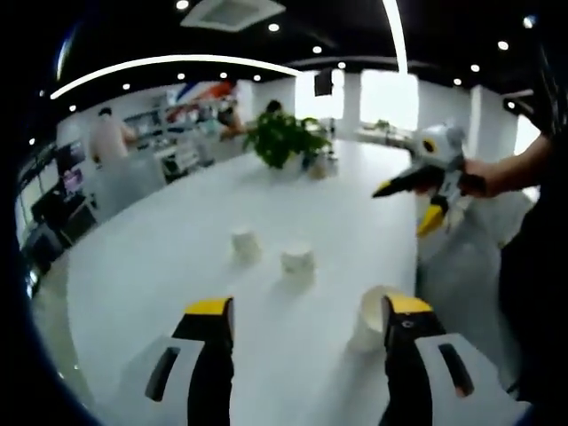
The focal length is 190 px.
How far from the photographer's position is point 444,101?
3.191m

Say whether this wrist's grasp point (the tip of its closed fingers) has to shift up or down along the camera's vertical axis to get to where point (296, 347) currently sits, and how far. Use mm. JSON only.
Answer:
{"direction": "down", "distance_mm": 146}

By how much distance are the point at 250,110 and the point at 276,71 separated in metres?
1.550

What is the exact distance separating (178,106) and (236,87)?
79.98 inches

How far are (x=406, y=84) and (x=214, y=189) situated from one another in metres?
5.390

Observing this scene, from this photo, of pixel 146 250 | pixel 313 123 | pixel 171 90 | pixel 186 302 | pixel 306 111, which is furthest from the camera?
pixel 306 111

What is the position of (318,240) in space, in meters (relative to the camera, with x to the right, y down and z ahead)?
(0.036, 0.056, 0.465)

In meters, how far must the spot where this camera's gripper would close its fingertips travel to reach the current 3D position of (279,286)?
0.241

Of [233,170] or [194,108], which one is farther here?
[194,108]

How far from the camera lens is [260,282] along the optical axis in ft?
1.161

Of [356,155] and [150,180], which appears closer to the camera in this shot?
[150,180]

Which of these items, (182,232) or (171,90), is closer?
(182,232)

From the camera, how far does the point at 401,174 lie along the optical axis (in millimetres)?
319

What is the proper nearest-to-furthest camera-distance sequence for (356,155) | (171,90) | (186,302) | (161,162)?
(186,302), (356,155), (161,162), (171,90)

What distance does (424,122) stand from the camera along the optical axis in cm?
375.7

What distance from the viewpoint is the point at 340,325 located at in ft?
0.890

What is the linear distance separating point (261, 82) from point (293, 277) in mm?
6901

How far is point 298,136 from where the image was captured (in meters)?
0.727

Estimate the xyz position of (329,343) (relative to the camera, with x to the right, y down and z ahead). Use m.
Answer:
(0.040, 0.194, 0.243)

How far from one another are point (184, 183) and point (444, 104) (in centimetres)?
568.2

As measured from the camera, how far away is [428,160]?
266mm

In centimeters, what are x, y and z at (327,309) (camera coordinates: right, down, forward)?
(4.1, 15.8, 30.1)

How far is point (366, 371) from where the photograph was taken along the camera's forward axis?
195 mm

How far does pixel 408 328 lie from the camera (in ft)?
0.222

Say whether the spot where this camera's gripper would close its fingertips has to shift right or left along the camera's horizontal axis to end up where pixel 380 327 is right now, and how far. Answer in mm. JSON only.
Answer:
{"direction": "right", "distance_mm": 89}

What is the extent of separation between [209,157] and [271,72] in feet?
14.102

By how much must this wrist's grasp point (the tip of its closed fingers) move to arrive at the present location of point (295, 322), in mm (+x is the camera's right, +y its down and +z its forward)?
(-10, 122, 155)
